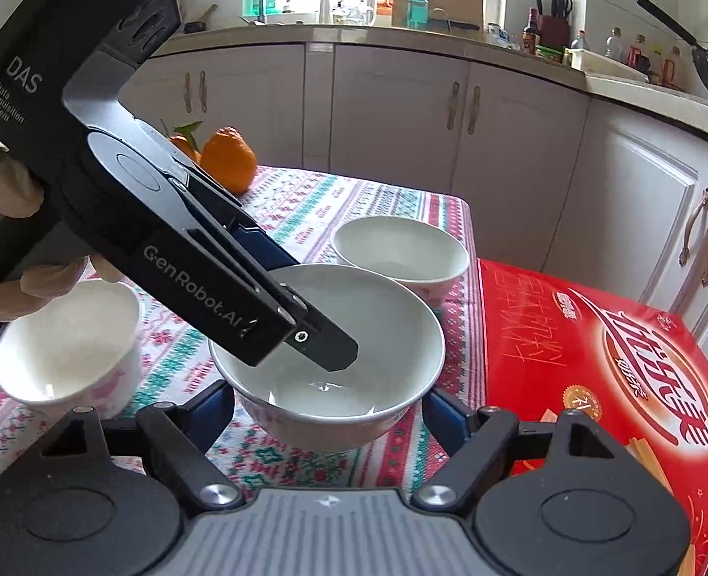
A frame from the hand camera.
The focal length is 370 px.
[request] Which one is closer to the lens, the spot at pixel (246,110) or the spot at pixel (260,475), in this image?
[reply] The spot at pixel (260,475).
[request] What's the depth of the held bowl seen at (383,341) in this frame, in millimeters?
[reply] 180 mm.
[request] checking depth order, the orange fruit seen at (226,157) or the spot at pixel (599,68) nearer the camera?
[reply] The orange fruit seen at (226,157).
